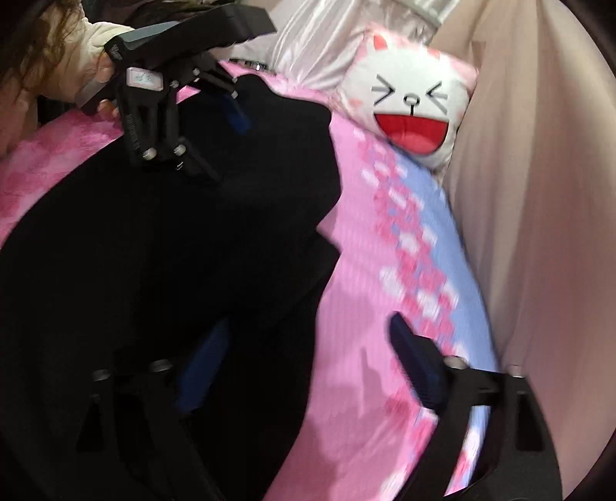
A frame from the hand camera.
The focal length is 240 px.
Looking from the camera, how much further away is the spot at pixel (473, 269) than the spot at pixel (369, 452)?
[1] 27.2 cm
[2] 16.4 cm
2
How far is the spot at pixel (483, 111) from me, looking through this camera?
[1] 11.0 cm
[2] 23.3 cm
2
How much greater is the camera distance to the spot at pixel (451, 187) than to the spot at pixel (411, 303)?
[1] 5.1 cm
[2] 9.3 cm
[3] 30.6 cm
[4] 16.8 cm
4
